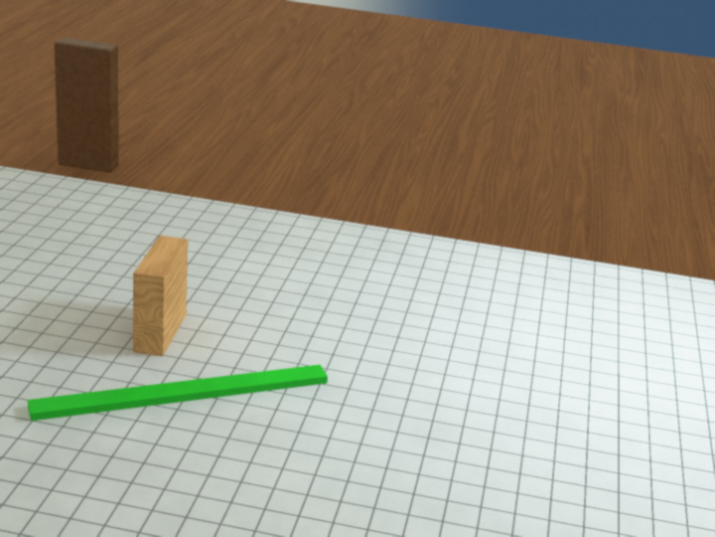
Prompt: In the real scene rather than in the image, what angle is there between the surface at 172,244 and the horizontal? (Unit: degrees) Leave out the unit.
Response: 0

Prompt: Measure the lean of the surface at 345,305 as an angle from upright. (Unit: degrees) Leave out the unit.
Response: 90

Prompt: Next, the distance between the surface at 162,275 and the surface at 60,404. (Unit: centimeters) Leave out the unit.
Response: 15.4

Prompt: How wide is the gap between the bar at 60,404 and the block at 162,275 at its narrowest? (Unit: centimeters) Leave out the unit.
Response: 6.0

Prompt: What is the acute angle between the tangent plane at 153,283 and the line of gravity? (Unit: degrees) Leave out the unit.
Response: 0

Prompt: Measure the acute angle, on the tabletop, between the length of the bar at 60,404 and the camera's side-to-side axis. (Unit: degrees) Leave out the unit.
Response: 20

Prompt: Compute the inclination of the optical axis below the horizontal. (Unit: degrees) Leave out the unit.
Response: 26

